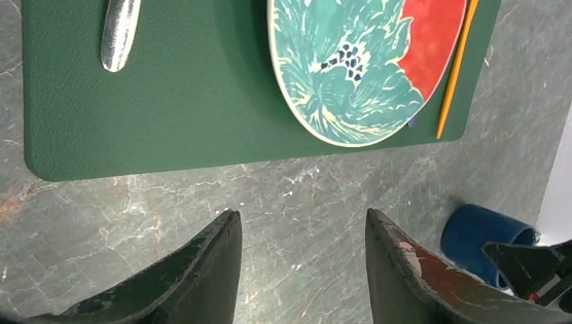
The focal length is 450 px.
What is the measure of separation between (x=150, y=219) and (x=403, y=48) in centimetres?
24.4

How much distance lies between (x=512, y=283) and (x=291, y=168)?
30.3 cm

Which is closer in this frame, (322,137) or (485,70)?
(322,137)

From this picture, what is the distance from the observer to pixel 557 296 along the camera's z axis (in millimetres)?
426

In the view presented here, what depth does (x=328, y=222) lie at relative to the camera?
407 mm

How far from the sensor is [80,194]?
0.826 feet

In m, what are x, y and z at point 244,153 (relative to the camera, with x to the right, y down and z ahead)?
(-0.029, -0.006, 0.314)

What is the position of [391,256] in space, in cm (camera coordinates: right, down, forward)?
(2.4, 2.2, 10.0)

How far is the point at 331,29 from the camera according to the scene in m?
0.314

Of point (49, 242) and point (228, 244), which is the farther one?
point (49, 242)

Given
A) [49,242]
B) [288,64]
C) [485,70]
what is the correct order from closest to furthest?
1. [49,242]
2. [288,64]
3. [485,70]

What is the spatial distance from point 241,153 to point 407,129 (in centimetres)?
19.8

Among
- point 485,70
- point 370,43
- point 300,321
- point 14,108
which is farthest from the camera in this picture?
point 485,70

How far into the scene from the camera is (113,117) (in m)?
0.248

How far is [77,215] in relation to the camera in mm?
254

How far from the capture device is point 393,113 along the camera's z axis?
0.376m

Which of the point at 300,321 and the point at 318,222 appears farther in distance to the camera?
the point at 300,321

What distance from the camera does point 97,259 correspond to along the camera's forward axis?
271mm

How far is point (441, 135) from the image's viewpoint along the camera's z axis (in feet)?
1.589

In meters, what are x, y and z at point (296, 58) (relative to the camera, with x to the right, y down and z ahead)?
(0.007, -0.069, 0.294)

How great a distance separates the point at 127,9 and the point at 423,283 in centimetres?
20.6

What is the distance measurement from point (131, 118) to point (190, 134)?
39 mm

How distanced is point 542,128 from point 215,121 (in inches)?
24.19
